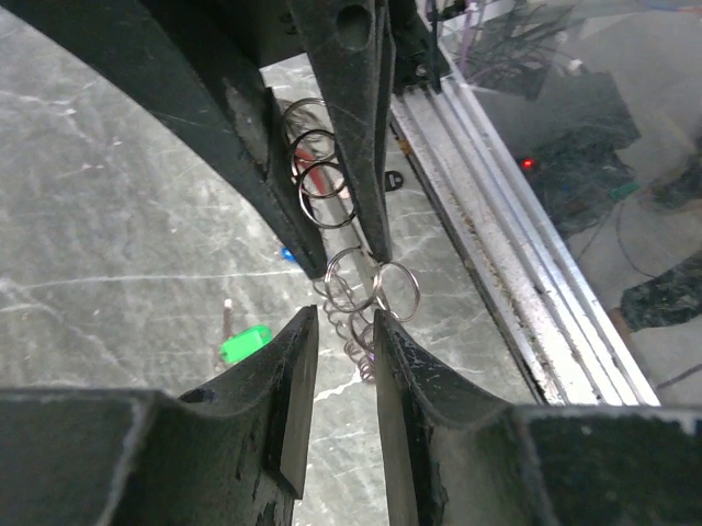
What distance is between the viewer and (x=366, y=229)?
5.27 inches

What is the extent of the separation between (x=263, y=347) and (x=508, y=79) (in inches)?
18.86

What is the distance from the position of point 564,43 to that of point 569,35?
0.046 feet

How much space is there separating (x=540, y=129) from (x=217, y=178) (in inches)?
13.68

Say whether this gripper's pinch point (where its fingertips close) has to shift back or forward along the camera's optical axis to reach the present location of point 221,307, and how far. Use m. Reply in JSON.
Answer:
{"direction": "forward", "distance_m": 0.266}

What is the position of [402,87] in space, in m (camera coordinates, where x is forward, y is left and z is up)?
(0.466, -0.057, 0.195)

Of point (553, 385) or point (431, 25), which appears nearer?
point (553, 385)

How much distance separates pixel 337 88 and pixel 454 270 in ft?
1.102

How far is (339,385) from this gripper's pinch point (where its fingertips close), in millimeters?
258

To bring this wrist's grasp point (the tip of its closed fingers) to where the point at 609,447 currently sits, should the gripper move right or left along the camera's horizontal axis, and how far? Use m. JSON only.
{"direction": "right", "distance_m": 0.018}

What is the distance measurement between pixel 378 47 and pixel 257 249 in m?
0.327

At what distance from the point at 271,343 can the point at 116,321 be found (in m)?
0.371

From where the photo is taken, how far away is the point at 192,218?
0.442 m

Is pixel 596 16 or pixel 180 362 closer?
pixel 180 362

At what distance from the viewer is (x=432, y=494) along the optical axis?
0.201 ft

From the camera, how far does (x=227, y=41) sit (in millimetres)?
123

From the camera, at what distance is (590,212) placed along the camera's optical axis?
428mm

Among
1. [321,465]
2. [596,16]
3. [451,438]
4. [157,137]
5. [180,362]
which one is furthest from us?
[596,16]

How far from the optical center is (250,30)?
0.127 meters

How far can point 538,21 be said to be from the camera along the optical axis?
19.89 inches

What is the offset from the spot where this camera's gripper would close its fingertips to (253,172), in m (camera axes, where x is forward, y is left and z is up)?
(-0.034, 0.027, 0.044)

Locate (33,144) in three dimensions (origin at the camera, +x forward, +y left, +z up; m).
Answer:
(0.476, 0.354, 0.137)

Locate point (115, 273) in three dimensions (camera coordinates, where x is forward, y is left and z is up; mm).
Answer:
(429, 236, -8)

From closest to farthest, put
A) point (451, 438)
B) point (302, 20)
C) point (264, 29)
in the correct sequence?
point (451, 438) < point (302, 20) < point (264, 29)

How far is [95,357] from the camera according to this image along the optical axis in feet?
1.334

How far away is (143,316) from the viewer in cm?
41.6

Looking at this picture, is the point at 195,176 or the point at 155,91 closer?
the point at 155,91
